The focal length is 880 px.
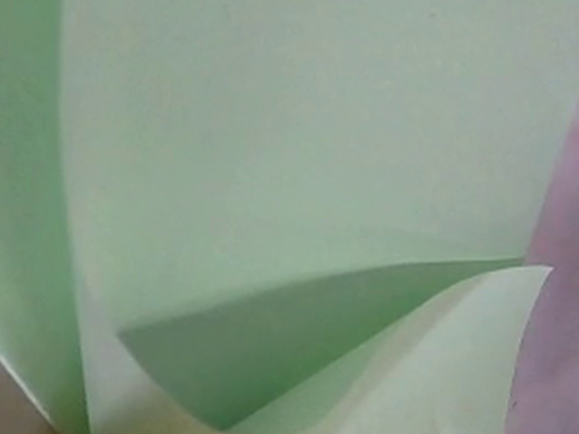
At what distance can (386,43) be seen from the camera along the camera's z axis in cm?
8.6

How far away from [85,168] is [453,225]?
0.062 meters

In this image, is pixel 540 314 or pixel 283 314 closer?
pixel 283 314

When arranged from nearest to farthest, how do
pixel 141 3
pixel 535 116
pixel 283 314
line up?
pixel 141 3
pixel 283 314
pixel 535 116

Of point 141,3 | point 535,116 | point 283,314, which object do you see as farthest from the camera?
point 535,116

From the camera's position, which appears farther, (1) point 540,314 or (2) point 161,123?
(1) point 540,314

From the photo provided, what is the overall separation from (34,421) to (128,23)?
1.20 inches

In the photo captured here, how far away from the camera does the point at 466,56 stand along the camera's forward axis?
3.94 inches

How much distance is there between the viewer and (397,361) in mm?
105

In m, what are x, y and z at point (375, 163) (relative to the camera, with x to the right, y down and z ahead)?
(0.009, -0.006, 0.092)

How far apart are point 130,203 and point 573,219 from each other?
0.106 meters

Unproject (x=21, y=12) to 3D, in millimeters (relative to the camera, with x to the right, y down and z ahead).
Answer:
(-16, -13, 53)

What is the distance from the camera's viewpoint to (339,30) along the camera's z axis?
0.260 feet

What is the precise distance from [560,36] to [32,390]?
3.43 inches

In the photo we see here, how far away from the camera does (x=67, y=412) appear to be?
6.9cm

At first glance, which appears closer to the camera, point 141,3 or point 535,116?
point 141,3

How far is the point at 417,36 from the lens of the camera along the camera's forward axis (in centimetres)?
9.0

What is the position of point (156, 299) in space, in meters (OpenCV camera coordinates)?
(-0.011, 0.007, 0.072)

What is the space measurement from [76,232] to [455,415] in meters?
0.074

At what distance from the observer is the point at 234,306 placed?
81 mm

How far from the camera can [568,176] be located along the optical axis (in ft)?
0.468

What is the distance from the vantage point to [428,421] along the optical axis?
0.116 meters

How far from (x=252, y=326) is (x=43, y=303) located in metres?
0.026
